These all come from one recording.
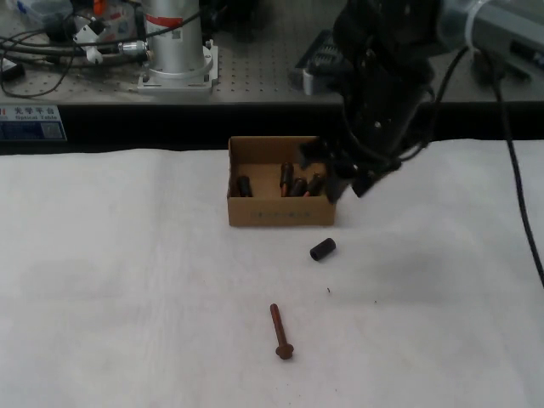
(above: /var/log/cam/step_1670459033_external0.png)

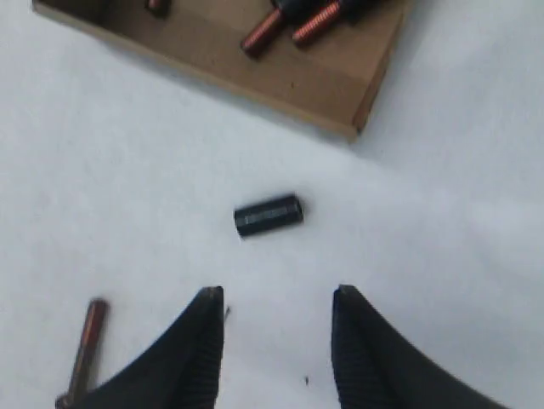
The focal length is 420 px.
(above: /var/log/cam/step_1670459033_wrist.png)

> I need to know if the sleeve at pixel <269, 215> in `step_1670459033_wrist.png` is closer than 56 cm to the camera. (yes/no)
Yes
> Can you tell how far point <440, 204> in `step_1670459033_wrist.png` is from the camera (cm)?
About 22.0 cm
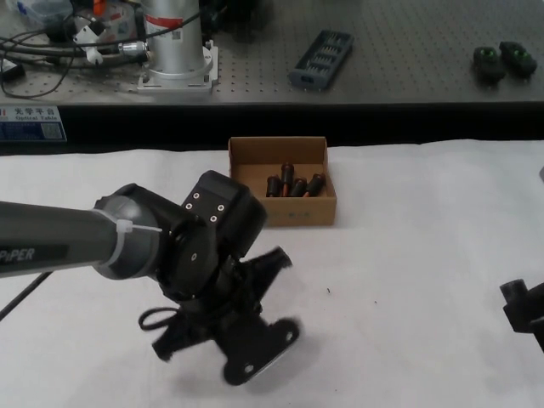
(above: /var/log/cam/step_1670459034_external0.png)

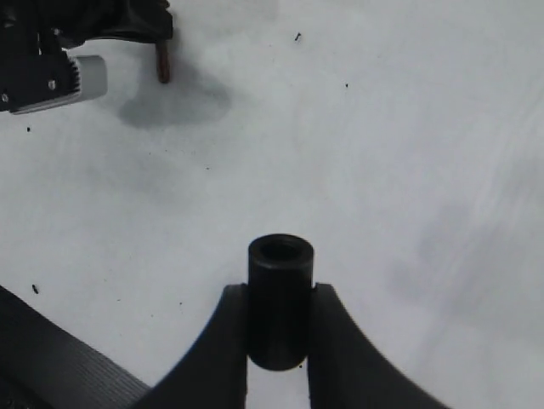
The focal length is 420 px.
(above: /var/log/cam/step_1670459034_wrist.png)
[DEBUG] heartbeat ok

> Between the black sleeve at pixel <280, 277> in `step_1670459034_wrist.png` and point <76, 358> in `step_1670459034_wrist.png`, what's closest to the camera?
The black sleeve at pixel <280, 277> in `step_1670459034_wrist.png`
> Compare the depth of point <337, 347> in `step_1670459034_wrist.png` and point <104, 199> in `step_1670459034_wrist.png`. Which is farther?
Point <104, 199> in `step_1670459034_wrist.png`
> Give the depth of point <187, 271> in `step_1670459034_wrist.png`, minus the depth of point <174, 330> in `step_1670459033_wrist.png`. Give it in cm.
23.4 cm
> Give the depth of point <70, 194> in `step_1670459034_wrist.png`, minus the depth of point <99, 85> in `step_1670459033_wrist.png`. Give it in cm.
11.5 cm
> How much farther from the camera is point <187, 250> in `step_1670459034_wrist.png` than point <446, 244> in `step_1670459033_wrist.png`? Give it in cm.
10.7 cm
